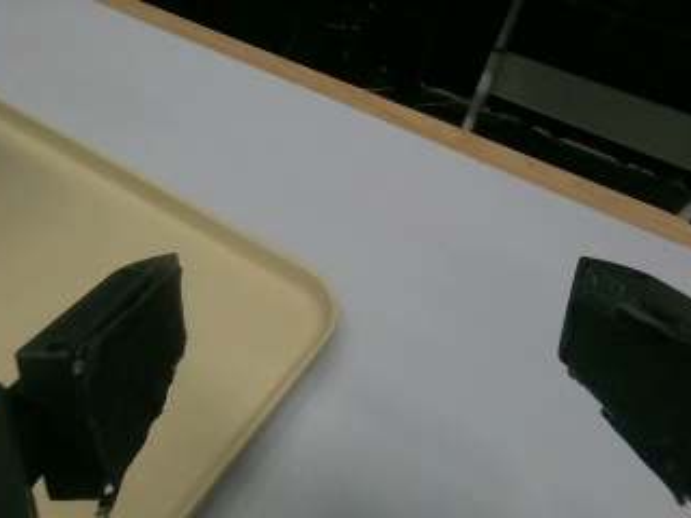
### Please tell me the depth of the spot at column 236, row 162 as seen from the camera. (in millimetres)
Roughly 340 mm from the viewpoint.

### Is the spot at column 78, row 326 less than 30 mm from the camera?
No

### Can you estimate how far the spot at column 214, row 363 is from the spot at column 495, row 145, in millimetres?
Looks like 384 mm.

